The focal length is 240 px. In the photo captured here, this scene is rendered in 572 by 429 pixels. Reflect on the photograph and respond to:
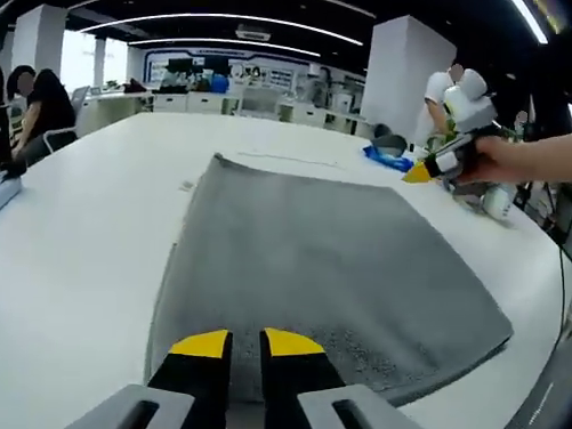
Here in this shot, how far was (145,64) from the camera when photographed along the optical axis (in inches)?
195.09

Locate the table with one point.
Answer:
[47, 251]

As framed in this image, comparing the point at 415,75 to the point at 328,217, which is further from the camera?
the point at 415,75

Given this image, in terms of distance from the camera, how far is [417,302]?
0.660ft

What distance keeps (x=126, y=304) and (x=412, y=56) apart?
3755 millimetres

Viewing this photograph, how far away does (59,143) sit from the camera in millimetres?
1103

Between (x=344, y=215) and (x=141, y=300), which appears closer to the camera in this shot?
(x=141, y=300)

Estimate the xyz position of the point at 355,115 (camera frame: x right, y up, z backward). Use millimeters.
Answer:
(1033, 1413, -3199)

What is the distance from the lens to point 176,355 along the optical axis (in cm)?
7.5

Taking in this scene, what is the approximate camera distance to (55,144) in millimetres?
1066

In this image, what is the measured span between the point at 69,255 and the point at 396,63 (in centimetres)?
377.2

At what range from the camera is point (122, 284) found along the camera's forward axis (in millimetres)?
152

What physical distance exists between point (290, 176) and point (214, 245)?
0.740ft

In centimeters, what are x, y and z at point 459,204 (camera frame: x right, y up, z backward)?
(50.4, 3.1, -56.6)

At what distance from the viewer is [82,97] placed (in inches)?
48.97

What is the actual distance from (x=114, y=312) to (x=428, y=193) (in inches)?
26.43

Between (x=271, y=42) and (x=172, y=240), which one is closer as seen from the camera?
(x=172, y=240)

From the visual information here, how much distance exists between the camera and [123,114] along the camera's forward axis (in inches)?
95.56
